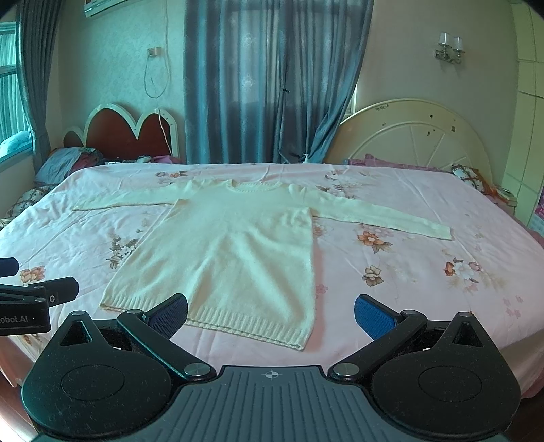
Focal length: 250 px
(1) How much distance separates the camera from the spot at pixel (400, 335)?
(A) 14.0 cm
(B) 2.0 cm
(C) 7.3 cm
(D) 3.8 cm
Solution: C
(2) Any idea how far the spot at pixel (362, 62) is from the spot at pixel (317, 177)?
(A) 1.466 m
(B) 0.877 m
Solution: A
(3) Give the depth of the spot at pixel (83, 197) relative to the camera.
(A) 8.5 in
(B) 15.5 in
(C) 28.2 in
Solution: C
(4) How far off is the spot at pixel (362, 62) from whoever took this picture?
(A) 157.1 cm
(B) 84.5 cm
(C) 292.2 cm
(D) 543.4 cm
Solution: A
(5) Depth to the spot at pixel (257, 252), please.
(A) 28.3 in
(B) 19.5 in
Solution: B
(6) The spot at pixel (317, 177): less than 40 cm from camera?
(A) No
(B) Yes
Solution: A
